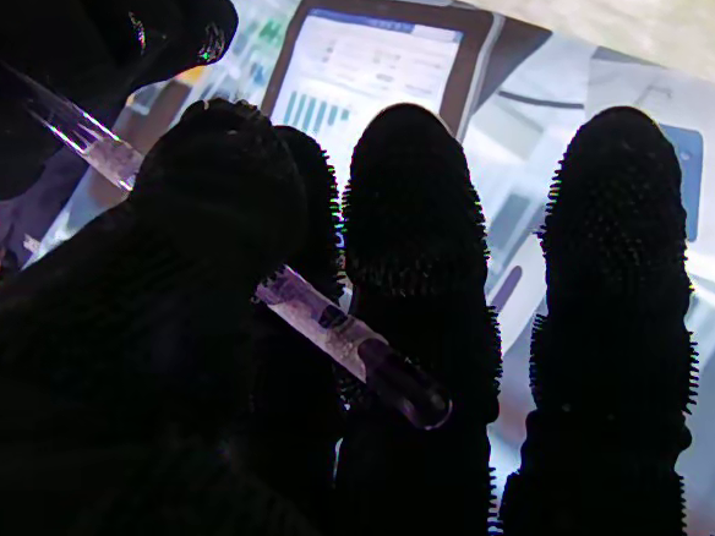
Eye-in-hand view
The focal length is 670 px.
(1) closer to camera: the spot at pixel (522,124) or the spot at pixel (593,5)?
Solution: The spot at pixel (593,5).
(2) Who's farther from the camera here, the spot at pixel (326,20) or the spot at pixel (18,17)?
Solution: The spot at pixel (326,20).
(3) Which one is deeper in the image, the spot at pixel (420,160) or the spot at pixel (696,196)?
Solution: The spot at pixel (696,196).
(4) What's the 3D distance the spot at pixel (593,5) to the spot at pixel (18,17)? Report lengths in cm.
Solution: 48.2 centimetres.
